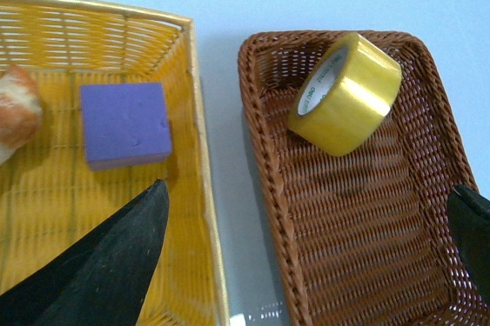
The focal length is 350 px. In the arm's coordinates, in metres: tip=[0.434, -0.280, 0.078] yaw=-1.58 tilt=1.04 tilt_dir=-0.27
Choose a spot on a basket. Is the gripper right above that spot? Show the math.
Basket: pixel (369, 247)
Spot straight below the gripper: (166, 256)
Gap right in the image ≈ 0.210 m
Gap up in the image ≈ 0.019 m
Image right, in the arm's axes = (cos(yaw), sin(yaw)) = (cos(-1.58), sin(-1.58)) = (-0.009, -1.000)
Image up, in the arm's axes = (-sin(yaw), cos(yaw)) = (1.000, -0.009)
Move = gap right * image right + gap up * image up = 0.210 * (-0.009, -1.000) + 0.019 * (1.000, -0.009) = (0.017, -0.210) m
Target = tip + move = (0.434, -0.280) + (0.017, -0.210) = (0.451, -0.490) m
Length of the move = sqrt(0.017^2 + (-0.210)^2) = 0.211 m
Lined up (within 0.02 m)? 0.211 >= 0.02, so no
